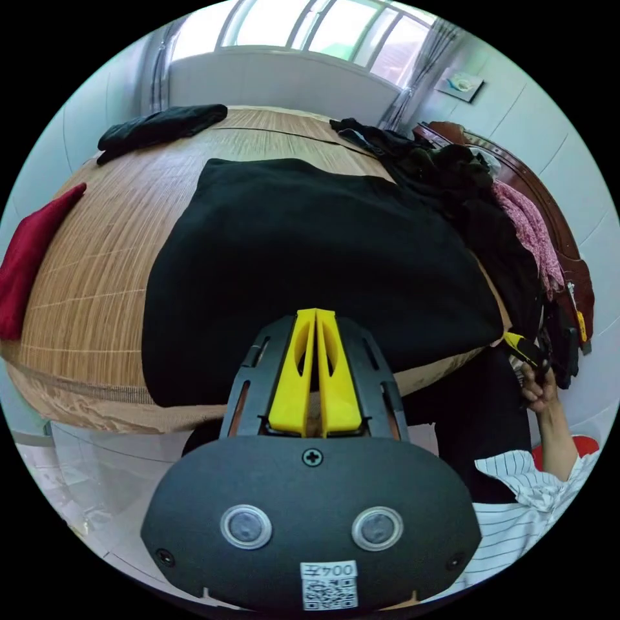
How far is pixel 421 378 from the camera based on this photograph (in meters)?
0.245

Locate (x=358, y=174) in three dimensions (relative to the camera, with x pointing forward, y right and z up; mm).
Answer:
(410, 123, 393)

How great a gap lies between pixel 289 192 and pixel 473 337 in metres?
0.380

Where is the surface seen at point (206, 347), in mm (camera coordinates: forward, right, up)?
(134, -89, -26)

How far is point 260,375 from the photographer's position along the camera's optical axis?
0.077m

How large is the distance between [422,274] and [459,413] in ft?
1.214

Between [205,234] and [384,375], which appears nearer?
[384,375]

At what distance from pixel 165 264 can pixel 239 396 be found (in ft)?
0.523

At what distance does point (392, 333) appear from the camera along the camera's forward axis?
0.644ft

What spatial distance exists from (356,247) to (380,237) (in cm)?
6.0

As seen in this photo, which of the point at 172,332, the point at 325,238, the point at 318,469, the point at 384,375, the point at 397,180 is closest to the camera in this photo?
the point at 318,469

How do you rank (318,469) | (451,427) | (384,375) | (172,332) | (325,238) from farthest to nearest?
1. (451,427)
2. (325,238)
3. (172,332)
4. (384,375)
5. (318,469)

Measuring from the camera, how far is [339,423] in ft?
0.201

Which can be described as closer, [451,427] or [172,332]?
[172,332]

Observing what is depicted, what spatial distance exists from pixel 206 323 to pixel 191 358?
0.107ft

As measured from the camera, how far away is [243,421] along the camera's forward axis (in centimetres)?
5.9

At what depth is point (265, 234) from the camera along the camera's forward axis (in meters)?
0.187

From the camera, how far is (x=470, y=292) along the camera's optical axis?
0.931ft

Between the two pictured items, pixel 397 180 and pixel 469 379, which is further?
pixel 397 180

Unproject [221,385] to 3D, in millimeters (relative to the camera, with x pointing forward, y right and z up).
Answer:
(131, -76, -58)

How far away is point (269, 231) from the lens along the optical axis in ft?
0.625

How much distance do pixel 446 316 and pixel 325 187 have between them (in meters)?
0.293

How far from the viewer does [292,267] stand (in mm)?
185
